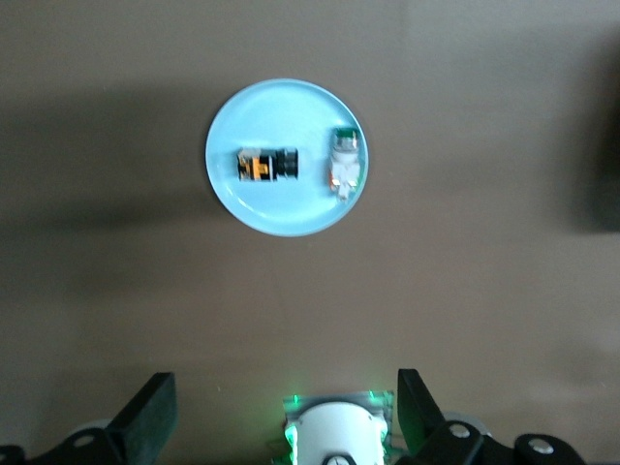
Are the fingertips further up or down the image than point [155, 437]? up
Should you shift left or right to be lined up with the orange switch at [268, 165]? left
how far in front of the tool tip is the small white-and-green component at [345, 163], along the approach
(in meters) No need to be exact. 0.26
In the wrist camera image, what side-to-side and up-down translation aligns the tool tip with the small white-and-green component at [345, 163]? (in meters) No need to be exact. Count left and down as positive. [-0.05, -0.12]
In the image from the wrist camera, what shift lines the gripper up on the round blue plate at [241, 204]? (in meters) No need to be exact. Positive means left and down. [0.08, -0.07]
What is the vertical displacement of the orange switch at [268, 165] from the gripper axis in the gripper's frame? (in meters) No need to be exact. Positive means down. -0.12
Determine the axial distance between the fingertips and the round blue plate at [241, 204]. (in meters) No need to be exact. 0.31
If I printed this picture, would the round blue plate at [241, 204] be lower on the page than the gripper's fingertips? no
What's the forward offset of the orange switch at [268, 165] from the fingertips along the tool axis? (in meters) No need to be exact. 0.26
